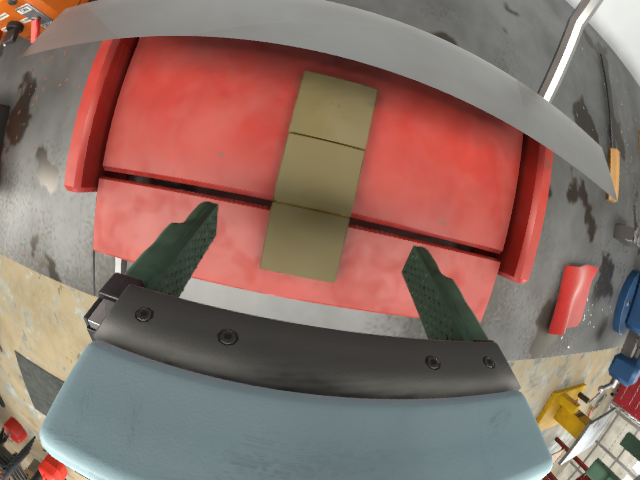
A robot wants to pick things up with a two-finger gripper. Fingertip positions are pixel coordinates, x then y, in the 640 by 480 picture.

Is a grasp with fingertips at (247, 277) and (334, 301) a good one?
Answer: No

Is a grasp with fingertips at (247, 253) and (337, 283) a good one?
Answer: No

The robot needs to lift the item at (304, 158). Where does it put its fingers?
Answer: [[266, 164], [370, 187]]

